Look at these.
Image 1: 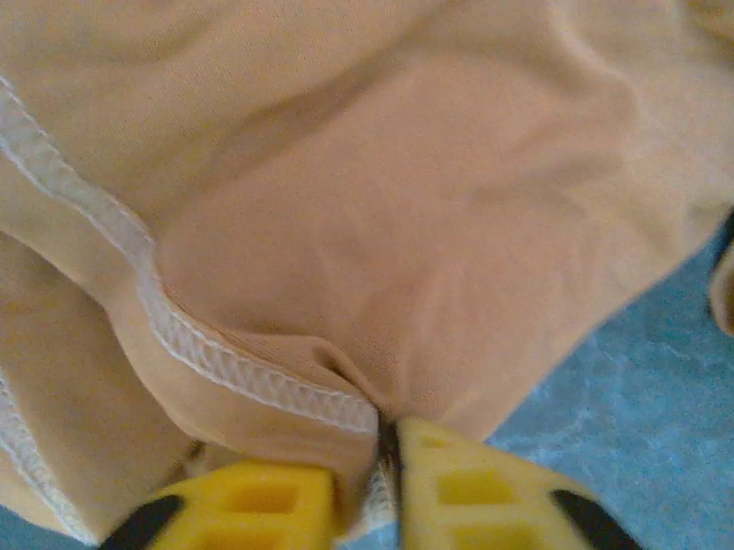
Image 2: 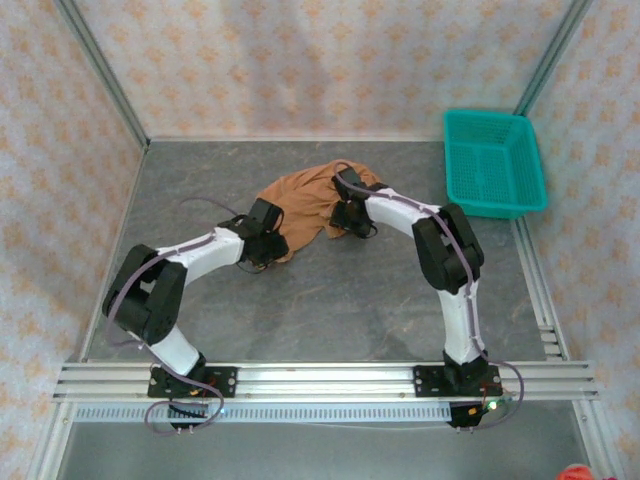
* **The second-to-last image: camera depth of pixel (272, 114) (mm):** 93
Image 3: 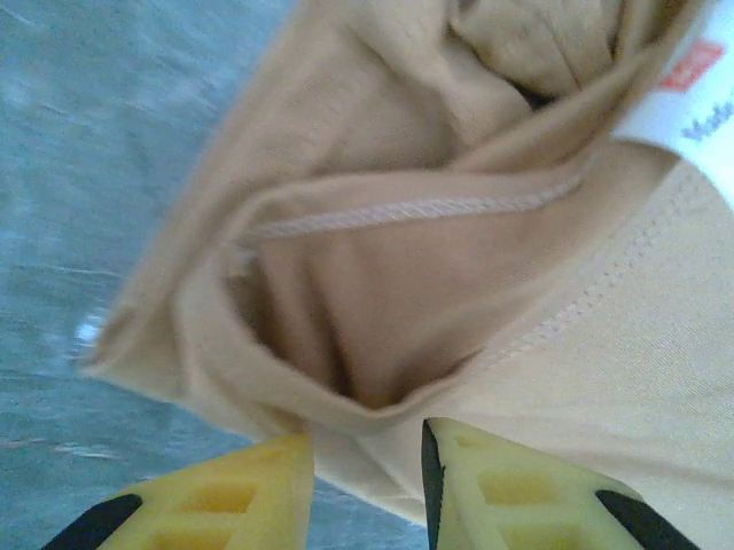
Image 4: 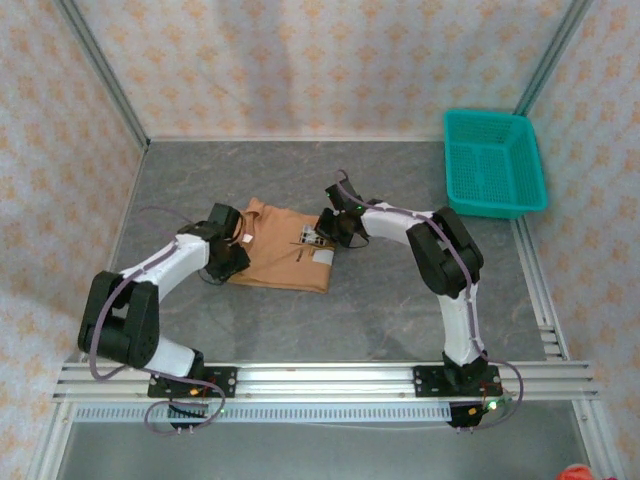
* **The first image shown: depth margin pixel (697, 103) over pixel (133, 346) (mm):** 52
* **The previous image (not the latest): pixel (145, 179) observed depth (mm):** 100
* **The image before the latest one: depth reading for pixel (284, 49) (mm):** 98
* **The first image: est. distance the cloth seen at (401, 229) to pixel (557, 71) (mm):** 61
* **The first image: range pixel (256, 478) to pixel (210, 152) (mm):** 61
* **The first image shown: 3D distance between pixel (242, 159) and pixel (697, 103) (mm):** 134
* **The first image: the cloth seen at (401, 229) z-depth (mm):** 104
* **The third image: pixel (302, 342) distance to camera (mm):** 114
